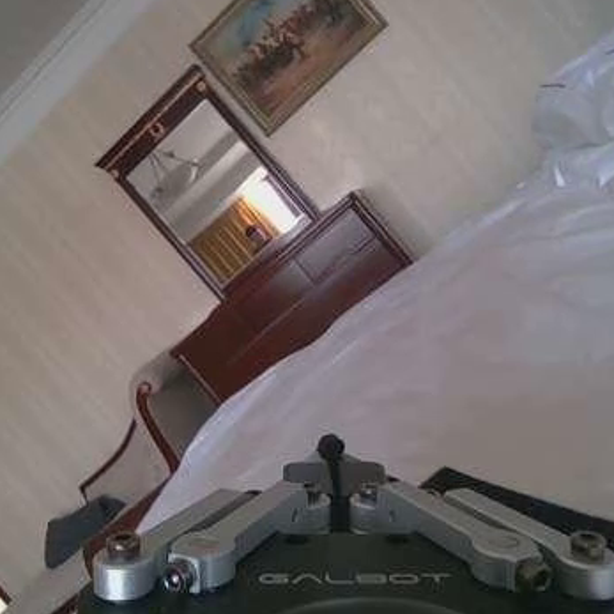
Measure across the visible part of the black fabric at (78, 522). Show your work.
True span: about 46.0 cm
Edge pixels: (44, 553), (108, 495)
Span in pixels = sqrt((108 - 44)^2 + (553 - 495)^2) = 86 px
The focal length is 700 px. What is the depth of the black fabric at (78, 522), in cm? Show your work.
Distance = focal length * true span / span in pixels = 700 * 46.0 / 86 = 374.4 cm
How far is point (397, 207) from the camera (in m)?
3.501
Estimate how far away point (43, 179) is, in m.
3.750
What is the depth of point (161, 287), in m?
3.770
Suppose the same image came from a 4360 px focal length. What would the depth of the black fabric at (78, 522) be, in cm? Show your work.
Distance = focal length * true span / span in pixels = 4360 * 46.0 / 86 = 2332.1 cm
